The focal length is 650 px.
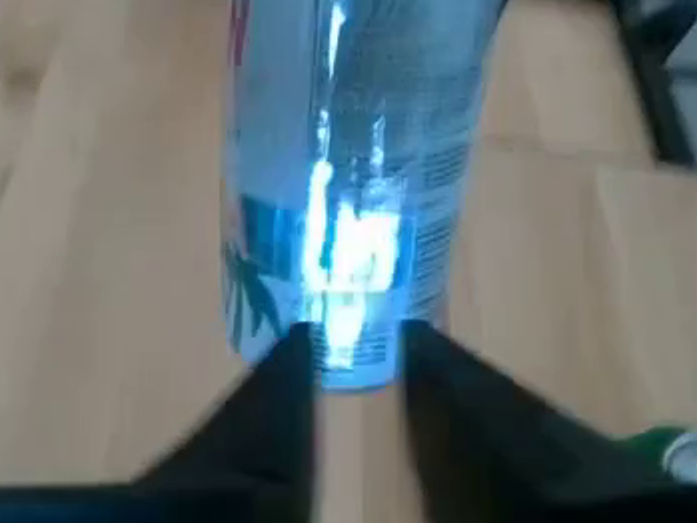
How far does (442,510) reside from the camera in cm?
8.6

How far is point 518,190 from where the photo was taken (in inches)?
17.07

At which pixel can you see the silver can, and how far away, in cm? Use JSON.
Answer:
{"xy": [360, 130], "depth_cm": 10.9}

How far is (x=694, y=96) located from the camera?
6.366 feet

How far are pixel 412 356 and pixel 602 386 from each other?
1.028ft

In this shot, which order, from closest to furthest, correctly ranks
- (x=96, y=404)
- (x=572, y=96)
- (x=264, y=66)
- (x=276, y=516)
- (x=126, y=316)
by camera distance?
(x=276, y=516)
(x=264, y=66)
(x=96, y=404)
(x=126, y=316)
(x=572, y=96)

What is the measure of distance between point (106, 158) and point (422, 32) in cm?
37.3

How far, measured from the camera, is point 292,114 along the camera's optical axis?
4.28 inches

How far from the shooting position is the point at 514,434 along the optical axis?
0.071 meters

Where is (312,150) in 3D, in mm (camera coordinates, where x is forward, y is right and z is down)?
(110, -6, -19)

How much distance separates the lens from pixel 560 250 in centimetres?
41.7

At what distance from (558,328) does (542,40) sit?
0.316 metres

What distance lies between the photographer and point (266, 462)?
6.3 cm

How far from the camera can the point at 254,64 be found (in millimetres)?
109

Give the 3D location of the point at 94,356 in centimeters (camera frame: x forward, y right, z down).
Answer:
(36.3, -14.6, 5.5)

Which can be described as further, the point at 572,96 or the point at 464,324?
the point at 572,96

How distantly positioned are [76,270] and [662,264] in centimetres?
36.7

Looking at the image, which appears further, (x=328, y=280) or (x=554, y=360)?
(x=554, y=360)
